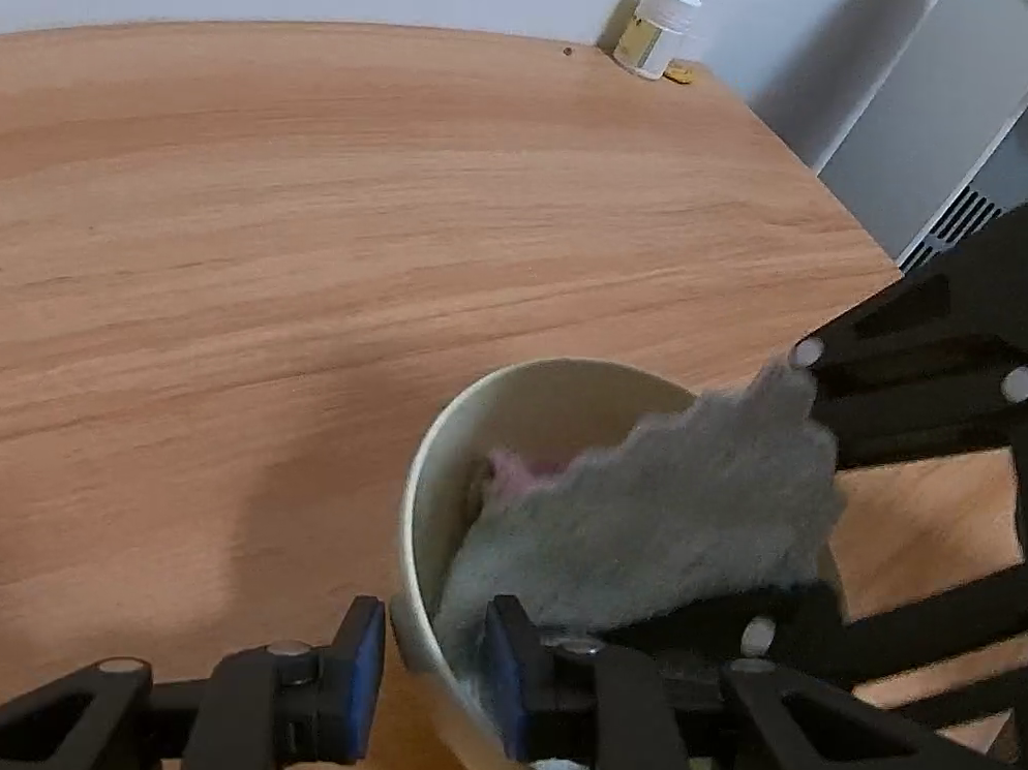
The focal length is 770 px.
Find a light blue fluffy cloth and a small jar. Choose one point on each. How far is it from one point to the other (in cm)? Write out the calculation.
Light blue fluffy cloth: at (716, 500), depth ≈ 14.9 cm
Small jar: at (664, 14), depth ≈ 45.4 cm
Difference across the image ≈ 30.7 cm
Depth difference = 45.4 - 14.9 = 30.5 cm
Distance = sqrt(difference across the image^2 + depth difference^2) = sqrt(30.7^2 + 30.5^2) = 43.3 cm
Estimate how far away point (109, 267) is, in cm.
24.4
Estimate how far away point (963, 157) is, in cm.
47.0
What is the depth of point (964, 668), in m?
0.258
